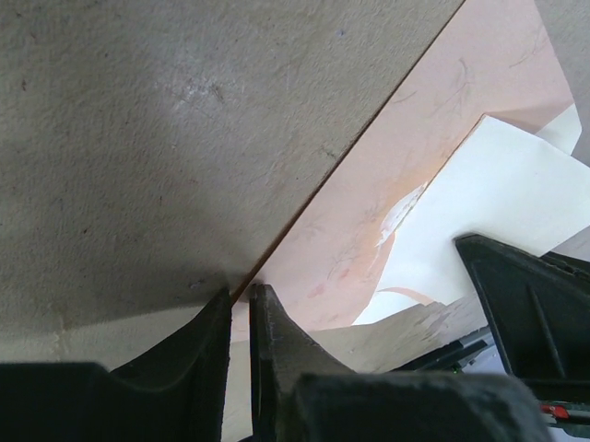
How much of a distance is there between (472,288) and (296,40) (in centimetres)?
18.5

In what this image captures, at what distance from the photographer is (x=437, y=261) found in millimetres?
221

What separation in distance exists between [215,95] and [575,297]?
0.609ft

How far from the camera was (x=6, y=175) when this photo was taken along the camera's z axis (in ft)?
0.244

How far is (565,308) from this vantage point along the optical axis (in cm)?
19.2

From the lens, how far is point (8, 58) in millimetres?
62

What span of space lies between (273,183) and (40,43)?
0.069 m

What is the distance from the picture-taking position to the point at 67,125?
0.244 feet

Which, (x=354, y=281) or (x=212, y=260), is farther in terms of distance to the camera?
(x=354, y=281)

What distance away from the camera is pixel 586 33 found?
0.156 metres

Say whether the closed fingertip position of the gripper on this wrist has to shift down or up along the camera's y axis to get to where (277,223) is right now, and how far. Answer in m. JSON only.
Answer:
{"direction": "up", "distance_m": 0.025}

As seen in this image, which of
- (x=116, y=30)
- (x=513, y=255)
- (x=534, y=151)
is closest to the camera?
(x=116, y=30)

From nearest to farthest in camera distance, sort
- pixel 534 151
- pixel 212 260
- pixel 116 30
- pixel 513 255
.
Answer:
pixel 116 30 < pixel 212 260 < pixel 534 151 < pixel 513 255

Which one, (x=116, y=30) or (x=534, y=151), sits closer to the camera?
(x=116, y=30)

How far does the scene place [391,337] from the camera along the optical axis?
32.4 cm

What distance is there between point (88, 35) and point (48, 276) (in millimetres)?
62

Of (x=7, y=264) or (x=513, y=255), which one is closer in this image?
(x=7, y=264)

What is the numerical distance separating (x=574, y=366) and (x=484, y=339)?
427mm

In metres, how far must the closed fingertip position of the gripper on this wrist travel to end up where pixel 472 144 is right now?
0.106

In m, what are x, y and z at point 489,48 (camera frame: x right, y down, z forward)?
(0.061, -0.054, 0.129)

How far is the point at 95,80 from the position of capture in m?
0.072

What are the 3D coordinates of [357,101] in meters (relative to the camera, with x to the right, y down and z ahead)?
(0.017, -0.034, 0.114)

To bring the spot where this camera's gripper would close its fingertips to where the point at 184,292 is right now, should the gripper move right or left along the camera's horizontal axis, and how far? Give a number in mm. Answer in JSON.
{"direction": "left", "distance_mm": 19}

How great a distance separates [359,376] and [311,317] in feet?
0.552

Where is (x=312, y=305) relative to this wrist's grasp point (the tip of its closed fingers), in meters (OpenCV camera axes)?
(0.026, 0.015, 0.043)

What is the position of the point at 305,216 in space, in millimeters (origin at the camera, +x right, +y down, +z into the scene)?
(3, -1, 138)

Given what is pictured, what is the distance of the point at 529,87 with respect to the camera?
0.521ft
